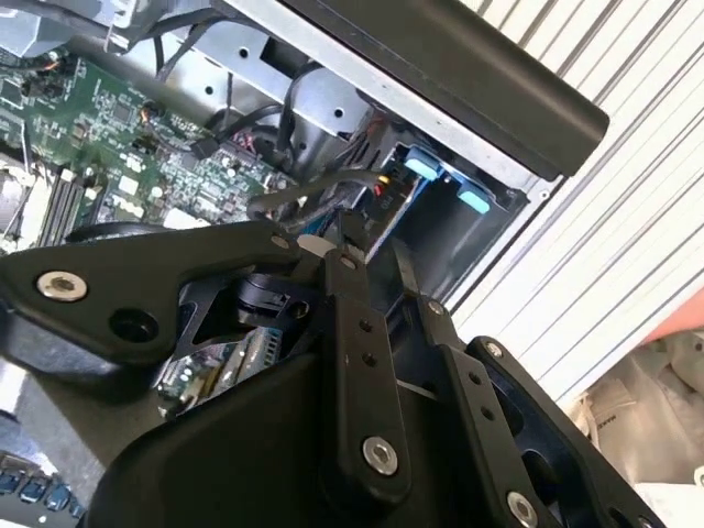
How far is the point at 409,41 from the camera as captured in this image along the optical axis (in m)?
0.172

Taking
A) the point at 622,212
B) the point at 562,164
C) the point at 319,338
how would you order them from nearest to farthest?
the point at 319,338 < the point at 562,164 < the point at 622,212

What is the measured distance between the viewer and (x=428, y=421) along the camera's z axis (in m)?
0.084

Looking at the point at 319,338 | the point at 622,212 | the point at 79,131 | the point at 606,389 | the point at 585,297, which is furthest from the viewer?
the point at 606,389

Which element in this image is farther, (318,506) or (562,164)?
(562,164)

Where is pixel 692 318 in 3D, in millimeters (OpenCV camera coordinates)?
(419, 68, 529)

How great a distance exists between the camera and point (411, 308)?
0.120 m

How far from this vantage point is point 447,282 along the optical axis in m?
0.250

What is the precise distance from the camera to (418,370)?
0.335 feet

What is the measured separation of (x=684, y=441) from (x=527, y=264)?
34.4 cm

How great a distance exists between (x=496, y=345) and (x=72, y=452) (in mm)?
96

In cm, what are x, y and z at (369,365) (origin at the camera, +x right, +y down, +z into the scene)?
(0.3, 1.9, 8.3)

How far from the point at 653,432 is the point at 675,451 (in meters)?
0.027

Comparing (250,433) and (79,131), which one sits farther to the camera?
(79,131)

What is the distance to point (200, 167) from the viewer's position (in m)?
0.347

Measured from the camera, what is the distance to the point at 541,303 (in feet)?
1.399

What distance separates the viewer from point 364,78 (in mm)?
180

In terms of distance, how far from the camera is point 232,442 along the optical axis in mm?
63

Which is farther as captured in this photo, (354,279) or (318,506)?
(354,279)

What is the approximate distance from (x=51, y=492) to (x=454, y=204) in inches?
15.42

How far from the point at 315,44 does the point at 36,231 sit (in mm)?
325

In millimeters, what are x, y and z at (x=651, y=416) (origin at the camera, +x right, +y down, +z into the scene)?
(387, 197, 554)

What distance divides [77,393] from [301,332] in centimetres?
5.5
